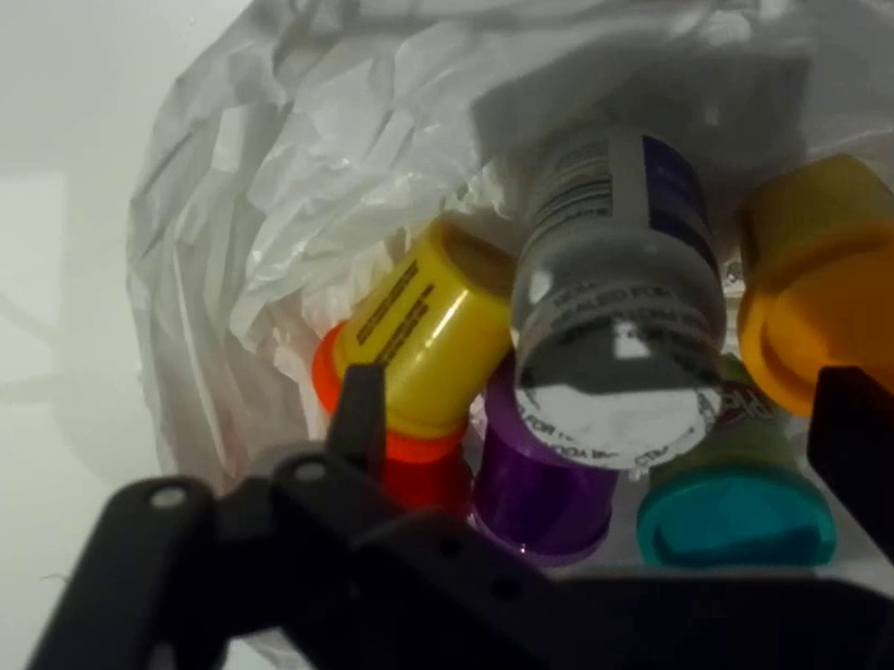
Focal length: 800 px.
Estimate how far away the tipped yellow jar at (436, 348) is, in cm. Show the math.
Physical span ≈ 4.1 cm
Opposite edges: (359, 305), (488, 377)
Apparent span = √((488 - 359)² + (377 - 305)²) = 148 px
Distance from the camera = focal length × physical span / apparent span = 800 × 4.1 / 148 = 22.2 cm
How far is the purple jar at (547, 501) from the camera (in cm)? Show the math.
Physical span ≈ 5.0 cm
Opposite edges: (485, 433), (593, 551)
Apparent span = √((593 - 485)² + (551 - 433)²) = 160 px
Distance from the camera = focal length × physical span / apparent span = 800 × 5.0 / 160 = 25.0 cm
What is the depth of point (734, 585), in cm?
9.5
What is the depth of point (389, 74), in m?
0.18
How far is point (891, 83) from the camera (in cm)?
18.8
